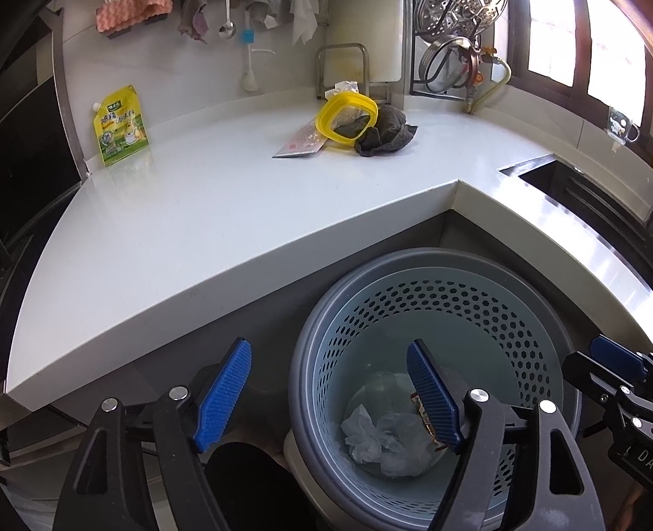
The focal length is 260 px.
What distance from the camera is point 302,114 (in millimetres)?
475

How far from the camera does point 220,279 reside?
149mm

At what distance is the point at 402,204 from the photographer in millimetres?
208

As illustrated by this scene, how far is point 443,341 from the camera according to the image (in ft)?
1.06

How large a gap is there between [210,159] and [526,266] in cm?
39.5

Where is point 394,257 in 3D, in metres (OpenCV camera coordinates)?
(0.065, -0.008, 0.243)

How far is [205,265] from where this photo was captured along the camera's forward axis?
0.497 feet

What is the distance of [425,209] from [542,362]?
208 millimetres

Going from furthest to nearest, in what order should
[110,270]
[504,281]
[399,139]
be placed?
[399,139] > [504,281] > [110,270]

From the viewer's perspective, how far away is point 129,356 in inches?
5.28

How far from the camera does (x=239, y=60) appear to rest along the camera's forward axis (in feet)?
1.58

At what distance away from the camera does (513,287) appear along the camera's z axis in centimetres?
22.4

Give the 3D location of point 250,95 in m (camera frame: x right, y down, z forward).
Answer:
(-0.203, -0.452, 0.563)

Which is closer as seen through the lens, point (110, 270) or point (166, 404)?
point (166, 404)

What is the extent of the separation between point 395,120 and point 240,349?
30.2 centimetres

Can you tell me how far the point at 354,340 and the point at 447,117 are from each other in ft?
1.88

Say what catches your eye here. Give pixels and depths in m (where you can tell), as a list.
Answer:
- crumpled clear plastic bag [384,440]
- dark grey cloth [387,131]: 0.267 m
- crumpled tissue [340,89]: 0.296 m
- yellow lid [346,116]: 0.305 m
- round perforated trash basket [541,322]: 0.196 m
- yellow-green pouch [119,127]

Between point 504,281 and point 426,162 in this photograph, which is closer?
point 504,281
